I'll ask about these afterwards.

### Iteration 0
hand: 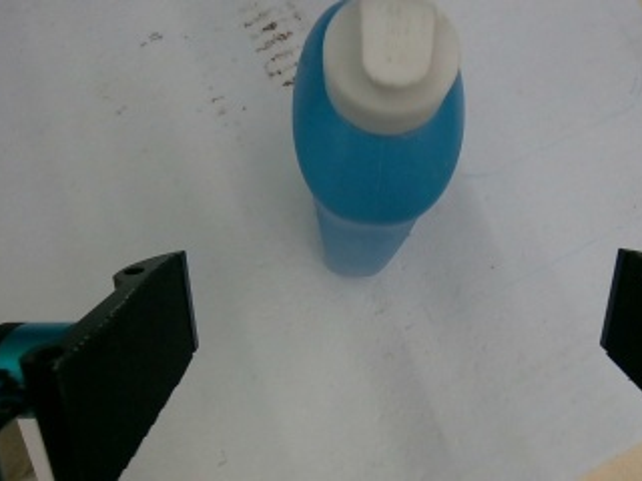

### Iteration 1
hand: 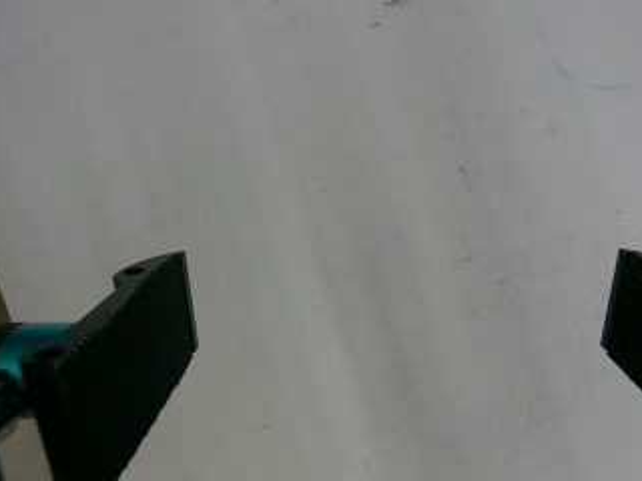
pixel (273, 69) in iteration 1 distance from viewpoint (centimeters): 22.1
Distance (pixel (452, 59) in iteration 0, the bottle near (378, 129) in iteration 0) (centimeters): 2.2
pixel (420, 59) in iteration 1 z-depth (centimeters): 21.6
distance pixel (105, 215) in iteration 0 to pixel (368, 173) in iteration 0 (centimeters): 23.1
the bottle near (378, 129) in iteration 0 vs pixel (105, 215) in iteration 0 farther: pixel (105, 215) in iteration 0
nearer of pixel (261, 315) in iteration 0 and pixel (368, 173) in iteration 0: pixel (368, 173) in iteration 0
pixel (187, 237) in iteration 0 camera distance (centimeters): 28.8
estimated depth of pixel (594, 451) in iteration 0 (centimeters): 26.2
